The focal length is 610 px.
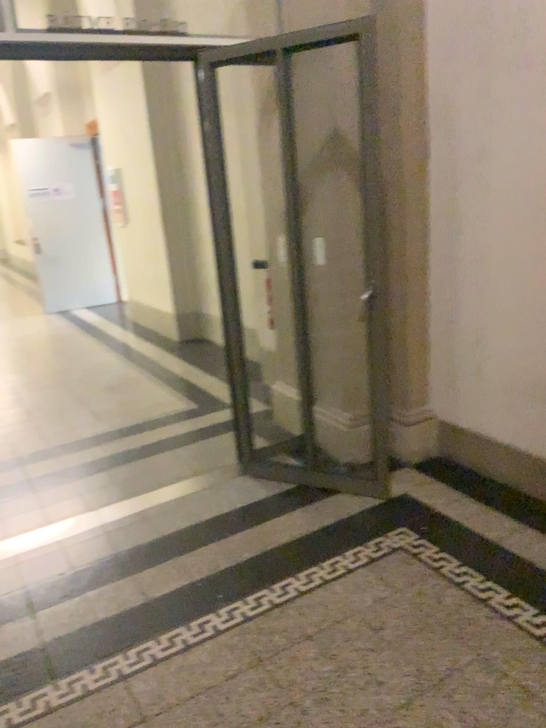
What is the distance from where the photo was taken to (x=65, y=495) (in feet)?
10.8

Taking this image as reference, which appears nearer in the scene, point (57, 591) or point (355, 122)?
point (57, 591)

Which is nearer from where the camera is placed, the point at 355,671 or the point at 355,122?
the point at 355,671

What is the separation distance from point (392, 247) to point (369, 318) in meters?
0.39

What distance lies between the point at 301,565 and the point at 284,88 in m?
2.13

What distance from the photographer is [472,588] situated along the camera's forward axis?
2.29 m

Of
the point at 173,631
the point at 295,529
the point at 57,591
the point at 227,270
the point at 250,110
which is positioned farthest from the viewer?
the point at 250,110

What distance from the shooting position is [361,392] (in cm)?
327

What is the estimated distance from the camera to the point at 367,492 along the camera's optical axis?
3.05m

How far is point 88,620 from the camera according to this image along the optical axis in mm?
2291

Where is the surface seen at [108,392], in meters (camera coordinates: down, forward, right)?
(0.29, 4.86, -1.30)

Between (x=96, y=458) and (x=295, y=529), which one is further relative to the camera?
(x=96, y=458)

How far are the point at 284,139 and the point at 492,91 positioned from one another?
1021 millimetres

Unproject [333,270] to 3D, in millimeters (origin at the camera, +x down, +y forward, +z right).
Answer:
(-452, 3225, 321)

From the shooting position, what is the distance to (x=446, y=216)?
298 centimetres

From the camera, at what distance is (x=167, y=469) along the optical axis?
11.5 feet

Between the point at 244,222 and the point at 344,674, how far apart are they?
3.46 m

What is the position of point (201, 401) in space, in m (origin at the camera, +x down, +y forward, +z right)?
(0.33, 4.53, -0.52)

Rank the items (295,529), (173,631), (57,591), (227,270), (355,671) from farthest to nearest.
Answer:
(227,270) → (295,529) → (57,591) → (173,631) → (355,671)

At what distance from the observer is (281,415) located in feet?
12.5

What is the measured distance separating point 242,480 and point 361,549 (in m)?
0.89

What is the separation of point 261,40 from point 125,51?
0.61 metres

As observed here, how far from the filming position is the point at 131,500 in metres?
3.17
